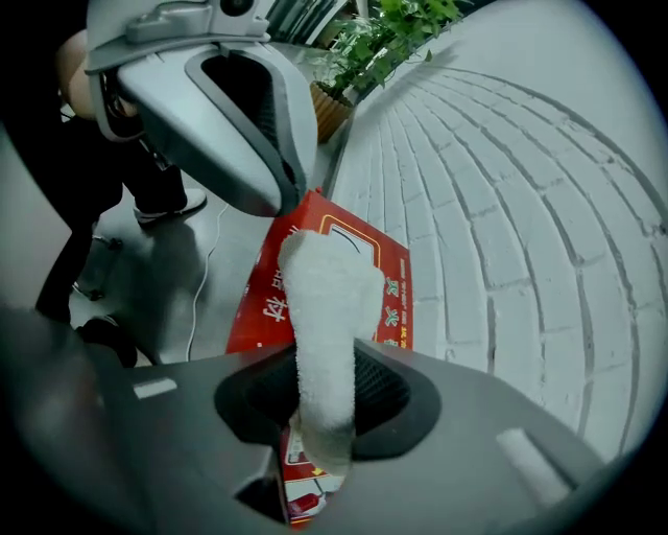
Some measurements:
Is pixel <234, 214> nearer to the camera than the white cloth at <327, 304>, or the other way round? Answer in a sentence.
Of the white cloth at <327, 304> and pixel <234, 214>, the one in front from the camera's view is the white cloth at <327, 304>.

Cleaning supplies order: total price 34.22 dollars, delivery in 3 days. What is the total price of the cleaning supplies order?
34.22 dollars

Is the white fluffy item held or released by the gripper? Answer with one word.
Held

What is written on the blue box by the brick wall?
The box by the wall is red, not blue, and it has white Chinese characters on it.

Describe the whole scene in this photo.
A gray gripper holds a fluffy white cloth-like item above a red box with Chinese writing, beside a white brick wall. A leafy green plant in a pot stands near the wall, and another gray and white gripper-like device is at the top. On the left, a person in dark clothes is partly visible on a gray floor with a thin white cable.

I'm wondering how far pixel <331, 176> is from pixel <449, 234>. [centimetres] Answer in a sentence.
The distance from pixel <449, 234> to pixel <331, 176> is 87.2 centimeters.

